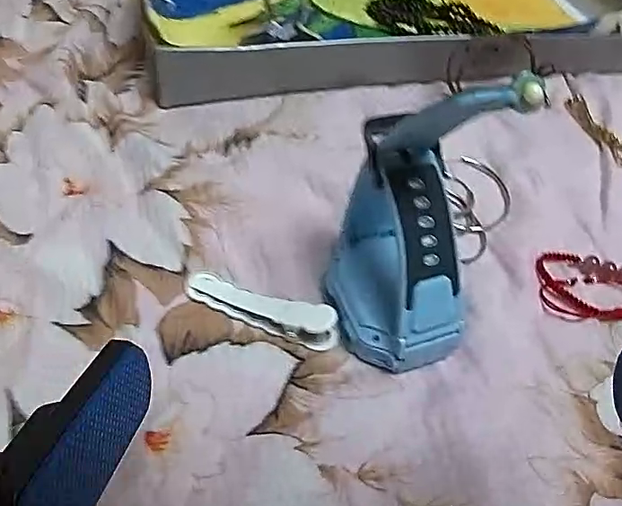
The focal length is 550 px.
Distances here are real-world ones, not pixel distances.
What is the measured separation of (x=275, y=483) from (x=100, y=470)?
0.248 ft

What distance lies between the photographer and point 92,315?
187mm

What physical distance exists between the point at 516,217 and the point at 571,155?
0.07 metres

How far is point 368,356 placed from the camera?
184mm

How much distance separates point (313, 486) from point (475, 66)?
0.808 feet

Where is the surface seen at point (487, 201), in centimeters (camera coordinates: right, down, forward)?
(8.1, -2.3, 24.4)

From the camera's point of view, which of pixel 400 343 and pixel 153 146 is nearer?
pixel 400 343

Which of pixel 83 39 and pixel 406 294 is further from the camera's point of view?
pixel 83 39

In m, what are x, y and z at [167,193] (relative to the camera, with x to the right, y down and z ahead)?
(-0.062, -0.024, 0.229)

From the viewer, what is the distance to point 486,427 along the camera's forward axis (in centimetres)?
17.2

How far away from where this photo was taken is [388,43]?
27.3 centimetres

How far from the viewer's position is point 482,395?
18.0cm

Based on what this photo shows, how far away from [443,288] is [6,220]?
0.582 feet

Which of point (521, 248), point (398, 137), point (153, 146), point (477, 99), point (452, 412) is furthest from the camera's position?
point (153, 146)

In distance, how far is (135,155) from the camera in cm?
24.3

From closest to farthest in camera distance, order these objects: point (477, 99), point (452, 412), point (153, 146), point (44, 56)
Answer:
point (477, 99) → point (452, 412) → point (153, 146) → point (44, 56)

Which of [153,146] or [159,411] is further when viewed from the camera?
[153,146]

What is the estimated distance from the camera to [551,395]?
181 mm

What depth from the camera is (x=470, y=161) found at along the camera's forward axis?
26.1 centimetres

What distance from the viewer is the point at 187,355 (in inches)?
7.13

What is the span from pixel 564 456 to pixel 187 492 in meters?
0.12

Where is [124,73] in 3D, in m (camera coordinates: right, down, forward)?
(-0.109, -0.099, 0.291)

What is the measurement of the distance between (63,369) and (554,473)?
0.17 metres
